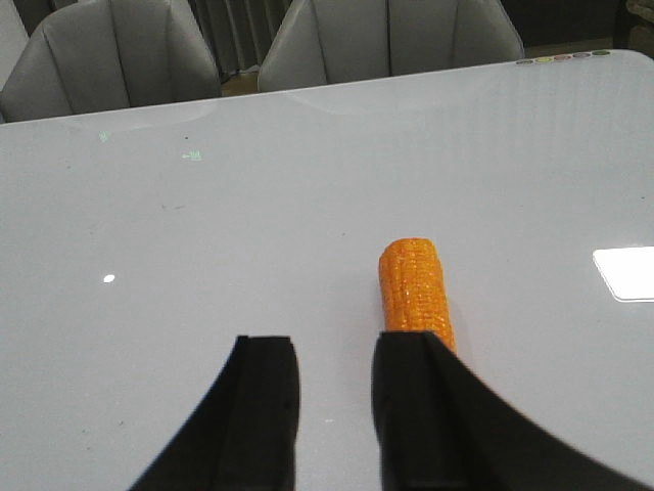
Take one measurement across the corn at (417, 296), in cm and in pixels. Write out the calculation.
Physical size ≈ 3.8 cm
Edges: (384, 302), (444, 292)
Apparent size = sqrt((444 - 384)^2 + (302 - 292)^2) = 61 px
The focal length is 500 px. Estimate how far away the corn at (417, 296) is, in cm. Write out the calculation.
Depth = focal length * physical size / apparent size = 500 * 3.8 / 61 = 31.1 cm
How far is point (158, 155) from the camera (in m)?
0.679
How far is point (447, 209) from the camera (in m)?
0.464
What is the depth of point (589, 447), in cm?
25.9
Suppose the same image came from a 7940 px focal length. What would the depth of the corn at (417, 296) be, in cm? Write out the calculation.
Depth = focal length * physical size / apparent size = 7940 * 3.8 / 61 = 494.6 cm
